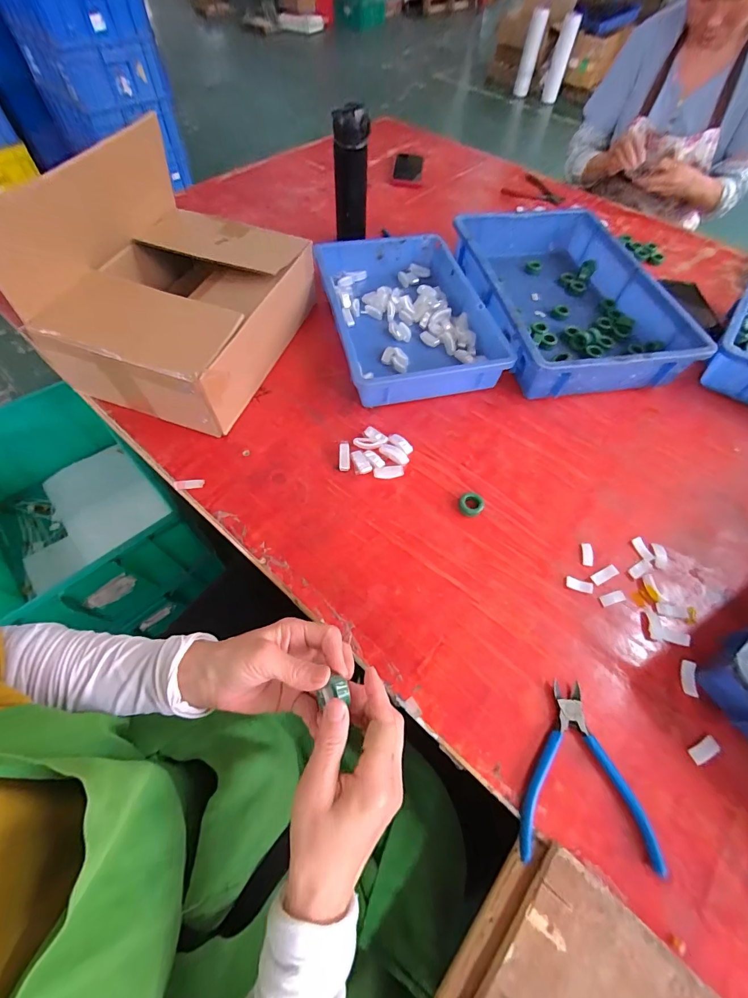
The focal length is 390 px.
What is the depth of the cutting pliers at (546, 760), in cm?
36.0
